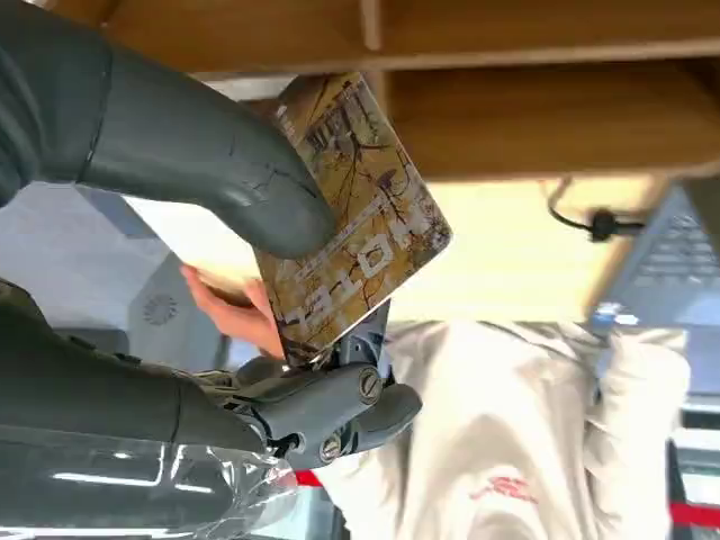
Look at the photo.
1. How far does point [655, 506] lie from the point of view of this shot?
Approximately 77.5 centimetres
2. How far from point [660, 340] is point [644, 384]?
Approximately 7.0 centimetres
3. Depth of point [614, 431] from the viewer?
Approximately 78.1 centimetres
4. Point [660, 340] is how far from the camera?
Approximately 73.1 centimetres
5. depth from camera for point [650, 414]
Approximately 74.9 centimetres
6. What distance is point [644, 384] from the camera at?
Approximately 74.2 centimetres
